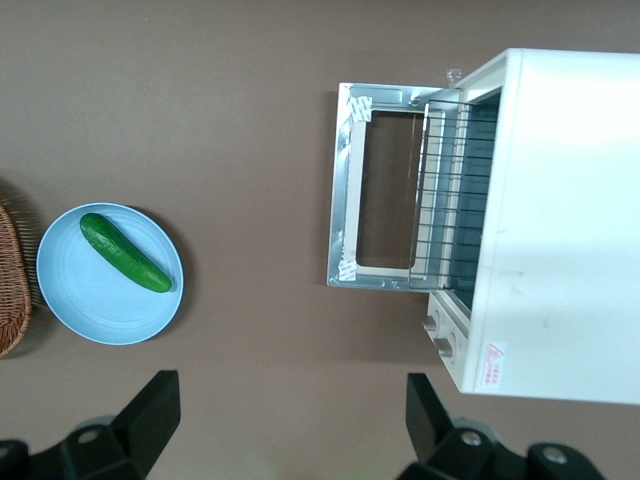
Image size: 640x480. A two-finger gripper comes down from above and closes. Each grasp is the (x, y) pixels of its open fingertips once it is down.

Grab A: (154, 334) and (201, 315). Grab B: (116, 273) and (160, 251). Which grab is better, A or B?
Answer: B

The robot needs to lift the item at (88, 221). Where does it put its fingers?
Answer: [[116, 275], [150, 240]]

